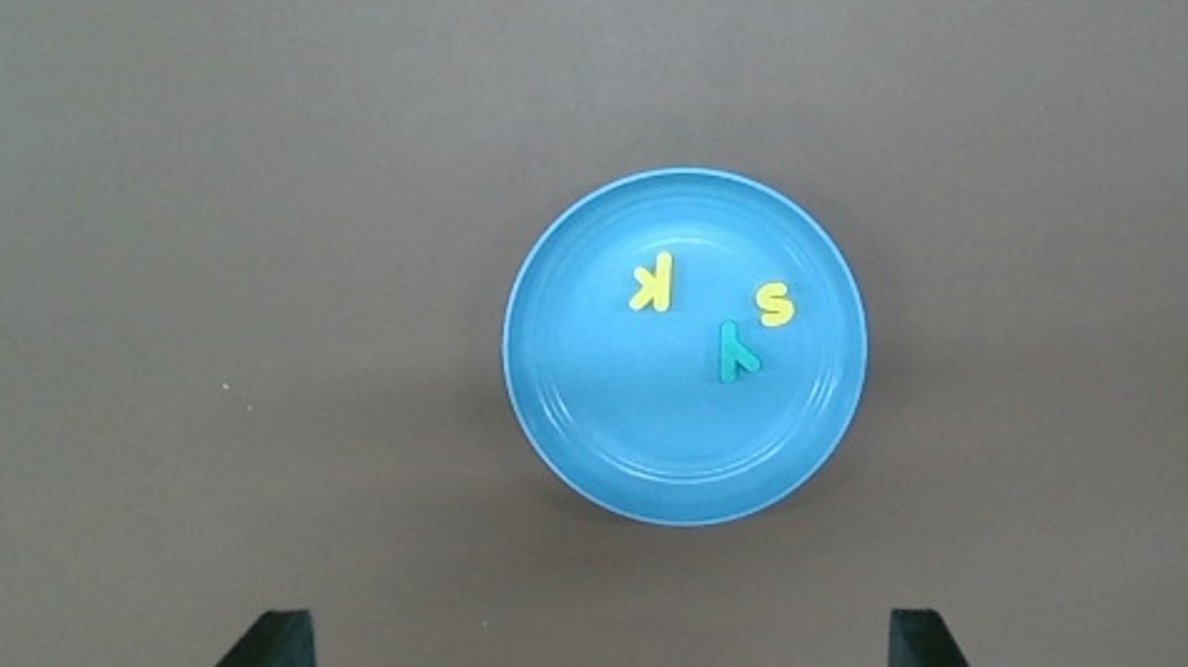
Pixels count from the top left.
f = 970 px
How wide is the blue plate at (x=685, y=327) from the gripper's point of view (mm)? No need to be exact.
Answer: 197 mm.
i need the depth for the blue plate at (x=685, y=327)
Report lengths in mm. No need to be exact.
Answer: 545 mm.
